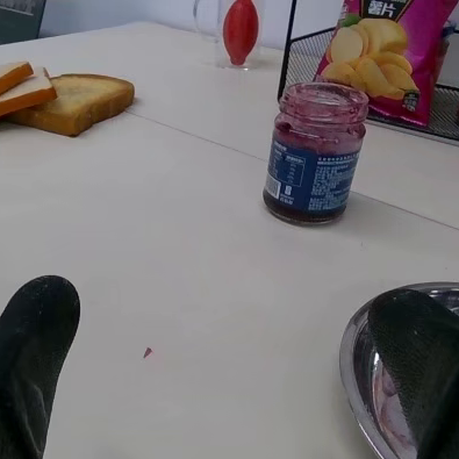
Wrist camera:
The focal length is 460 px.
**Before I go further, how long is the jam near (320,130)?
[1] 0.090 m
[2] 0.015 m
[3] 0.049 m
[4] 0.027 m**
[1] 0.090 m

**Before the grasp: does the jam near (320,130) fit within a 0.04 m grip aperture?
[1] No
[2] Yes**
[1] No

